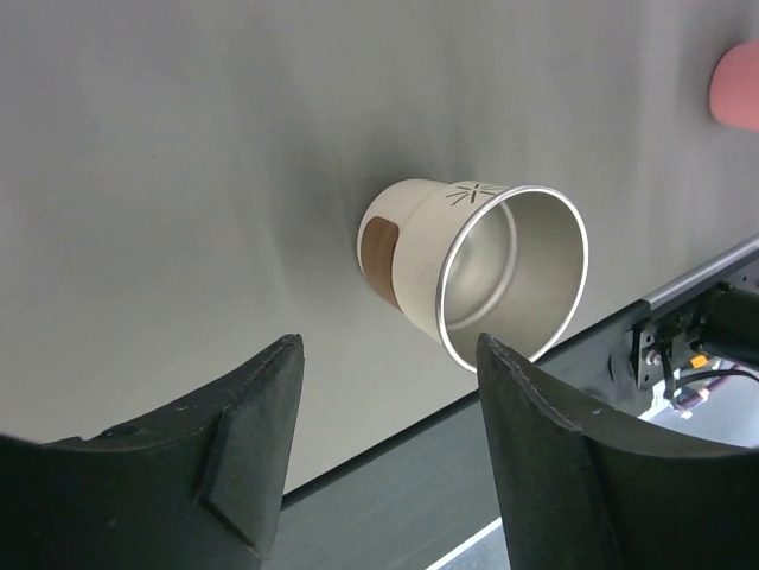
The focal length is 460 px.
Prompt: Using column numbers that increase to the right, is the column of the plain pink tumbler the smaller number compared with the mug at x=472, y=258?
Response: no

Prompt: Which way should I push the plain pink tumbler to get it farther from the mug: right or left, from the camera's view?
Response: right

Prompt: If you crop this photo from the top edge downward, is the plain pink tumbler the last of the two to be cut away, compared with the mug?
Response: no

